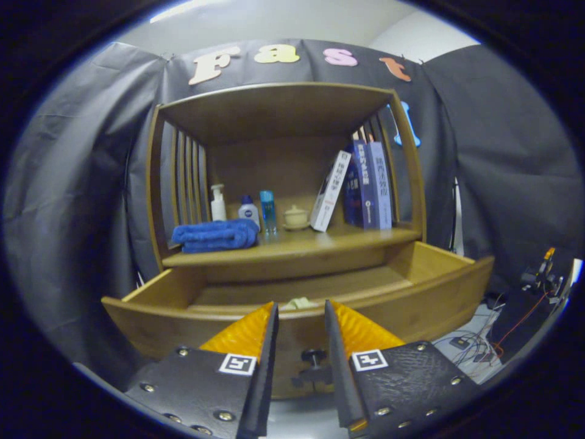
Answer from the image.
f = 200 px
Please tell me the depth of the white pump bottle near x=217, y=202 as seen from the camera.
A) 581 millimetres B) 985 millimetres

A

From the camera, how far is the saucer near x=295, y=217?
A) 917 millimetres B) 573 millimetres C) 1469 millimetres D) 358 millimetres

B

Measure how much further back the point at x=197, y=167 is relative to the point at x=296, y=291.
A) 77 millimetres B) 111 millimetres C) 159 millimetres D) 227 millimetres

C

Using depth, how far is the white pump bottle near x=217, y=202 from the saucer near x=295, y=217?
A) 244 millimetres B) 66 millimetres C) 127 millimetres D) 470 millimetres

A

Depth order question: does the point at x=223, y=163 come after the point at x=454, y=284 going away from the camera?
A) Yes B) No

A

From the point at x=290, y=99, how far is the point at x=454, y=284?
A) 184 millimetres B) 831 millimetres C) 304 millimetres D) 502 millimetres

D

